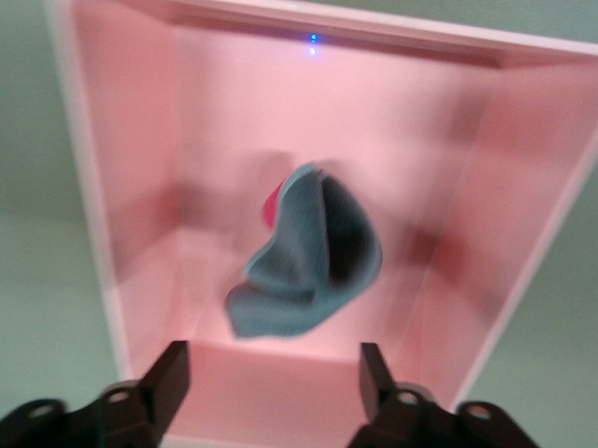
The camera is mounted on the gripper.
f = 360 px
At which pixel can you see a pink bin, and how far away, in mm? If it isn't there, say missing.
(505, 215), 219 mm
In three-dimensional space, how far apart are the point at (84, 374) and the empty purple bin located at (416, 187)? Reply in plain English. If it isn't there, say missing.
missing
